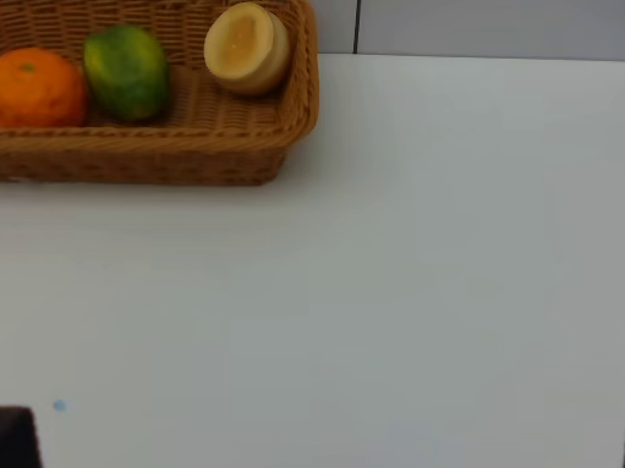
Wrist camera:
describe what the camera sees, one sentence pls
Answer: A brown wicker basket with a few fruit-like items sits at the top left of a mostly empty white surface.
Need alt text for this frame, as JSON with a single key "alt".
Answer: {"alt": "Wicker basket holding an orange item, a green item and a pale round item on a white surface"}
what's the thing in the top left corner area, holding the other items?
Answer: It's a brown wicker basket.
Find the distance between the tan basket at (127, 152) and the camera. I need it in m.
Answer: 0.473 m
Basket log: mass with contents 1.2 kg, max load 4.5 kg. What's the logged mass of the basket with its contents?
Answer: 1.2 kg
